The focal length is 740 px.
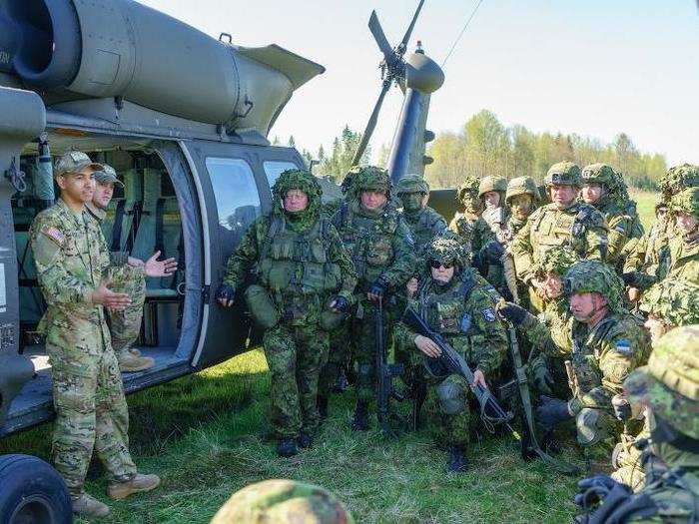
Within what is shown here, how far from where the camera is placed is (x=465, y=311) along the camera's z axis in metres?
5.21

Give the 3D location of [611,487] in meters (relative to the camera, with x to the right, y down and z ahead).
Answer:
(0.79, 0.68, 2.24)

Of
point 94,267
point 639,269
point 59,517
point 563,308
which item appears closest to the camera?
point 59,517

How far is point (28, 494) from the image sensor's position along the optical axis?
131 inches

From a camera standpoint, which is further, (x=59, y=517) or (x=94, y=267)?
(x=94, y=267)

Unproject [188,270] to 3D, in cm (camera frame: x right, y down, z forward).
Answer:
(-115, 6, 527)

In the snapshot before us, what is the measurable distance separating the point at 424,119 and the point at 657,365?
396 inches

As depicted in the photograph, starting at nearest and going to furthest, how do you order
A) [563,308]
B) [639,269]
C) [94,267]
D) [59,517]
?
[59,517] → [94,267] → [563,308] → [639,269]

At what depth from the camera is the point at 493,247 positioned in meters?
7.23

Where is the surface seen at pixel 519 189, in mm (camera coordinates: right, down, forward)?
(1713, -733, 7469)

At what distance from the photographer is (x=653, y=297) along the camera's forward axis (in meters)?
4.20

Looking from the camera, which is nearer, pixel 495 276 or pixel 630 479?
pixel 630 479

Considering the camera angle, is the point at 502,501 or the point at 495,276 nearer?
the point at 502,501

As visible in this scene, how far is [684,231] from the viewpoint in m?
5.30

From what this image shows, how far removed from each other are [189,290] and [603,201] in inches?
154

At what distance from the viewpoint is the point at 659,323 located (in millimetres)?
4137

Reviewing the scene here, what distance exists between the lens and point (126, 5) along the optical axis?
4.93 m

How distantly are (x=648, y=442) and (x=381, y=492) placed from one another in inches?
102

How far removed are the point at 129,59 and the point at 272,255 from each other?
5.32ft

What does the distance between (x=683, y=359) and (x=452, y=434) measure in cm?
316

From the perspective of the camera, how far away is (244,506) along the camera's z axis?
1439 mm

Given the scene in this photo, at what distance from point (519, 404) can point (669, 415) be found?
10.5ft

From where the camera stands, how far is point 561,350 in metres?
4.86
